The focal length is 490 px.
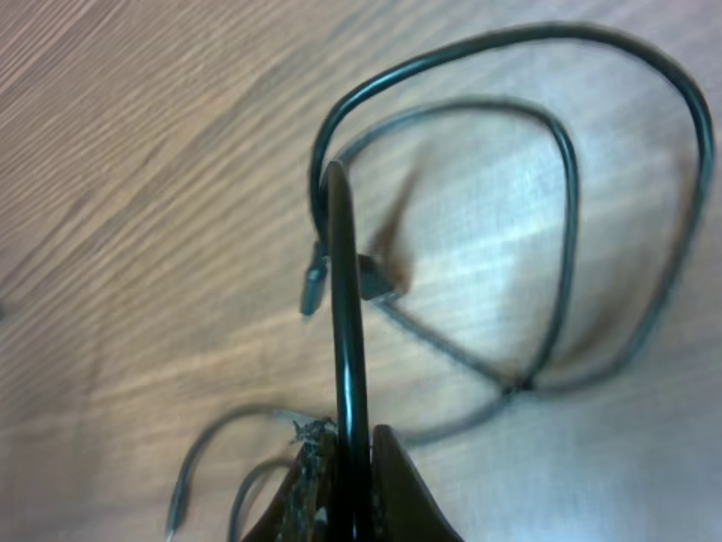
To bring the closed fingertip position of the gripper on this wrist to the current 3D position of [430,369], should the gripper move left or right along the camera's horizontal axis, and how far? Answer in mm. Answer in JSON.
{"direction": "right", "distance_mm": 32}

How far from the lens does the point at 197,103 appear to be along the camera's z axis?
0.27 meters

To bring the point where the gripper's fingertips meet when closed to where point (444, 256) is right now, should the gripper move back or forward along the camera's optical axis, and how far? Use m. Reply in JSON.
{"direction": "forward", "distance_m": 0.128}

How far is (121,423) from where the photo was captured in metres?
0.32

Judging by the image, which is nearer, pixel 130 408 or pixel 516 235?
pixel 516 235

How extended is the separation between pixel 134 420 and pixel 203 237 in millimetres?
133

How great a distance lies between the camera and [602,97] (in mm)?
191

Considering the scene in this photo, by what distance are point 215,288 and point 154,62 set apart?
133 millimetres

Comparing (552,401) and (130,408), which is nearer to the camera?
(552,401)

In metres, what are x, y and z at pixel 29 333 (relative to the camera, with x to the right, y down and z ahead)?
(-0.234, 0.044, 0.345)

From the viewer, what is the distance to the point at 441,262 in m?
0.22

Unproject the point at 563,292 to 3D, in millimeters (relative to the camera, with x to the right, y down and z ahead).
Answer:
(85, 9, 204)

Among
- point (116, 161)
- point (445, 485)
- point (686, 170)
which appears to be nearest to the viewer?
point (686, 170)

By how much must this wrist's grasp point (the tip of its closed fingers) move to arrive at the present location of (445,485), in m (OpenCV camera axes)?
(0.040, 0.068, 0.138)

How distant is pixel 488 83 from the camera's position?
0.21 metres

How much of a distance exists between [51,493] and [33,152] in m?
0.24

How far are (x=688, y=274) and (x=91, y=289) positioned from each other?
0.33m

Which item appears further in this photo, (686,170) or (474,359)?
(474,359)

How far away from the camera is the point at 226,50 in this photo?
25.7 cm

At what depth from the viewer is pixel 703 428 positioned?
0.19 metres

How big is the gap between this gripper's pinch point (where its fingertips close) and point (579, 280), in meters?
0.14

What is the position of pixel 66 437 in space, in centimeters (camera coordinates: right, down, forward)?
(-20.5, 11.6, 34.0)

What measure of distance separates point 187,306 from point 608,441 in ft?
0.74

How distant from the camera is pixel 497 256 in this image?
213mm

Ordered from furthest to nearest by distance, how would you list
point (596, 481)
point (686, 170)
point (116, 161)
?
point (116, 161), point (596, 481), point (686, 170)

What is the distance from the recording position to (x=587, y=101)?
0.19 metres

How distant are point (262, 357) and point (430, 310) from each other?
0.10 metres
